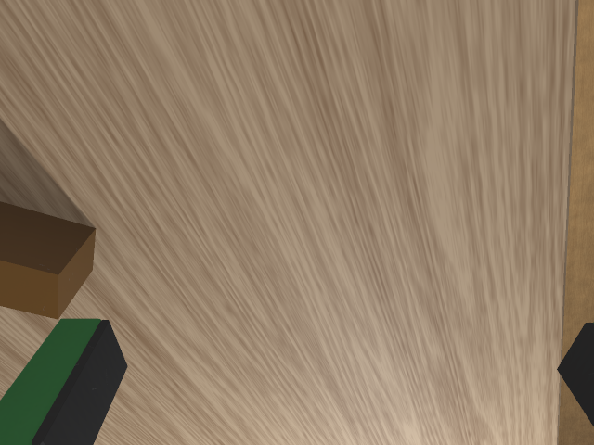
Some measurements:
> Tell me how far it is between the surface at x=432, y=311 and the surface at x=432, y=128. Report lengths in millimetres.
approx. 100 millimetres
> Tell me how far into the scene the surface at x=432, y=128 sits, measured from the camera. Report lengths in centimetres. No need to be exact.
approx. 14 centimetres
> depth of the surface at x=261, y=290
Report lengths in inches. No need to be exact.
approx. 7 inches
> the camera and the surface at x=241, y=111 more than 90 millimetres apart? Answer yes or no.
yes
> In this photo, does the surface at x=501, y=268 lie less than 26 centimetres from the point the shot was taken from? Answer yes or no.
yes
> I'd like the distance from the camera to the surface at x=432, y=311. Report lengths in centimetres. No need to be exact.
approx. 20 centimetres
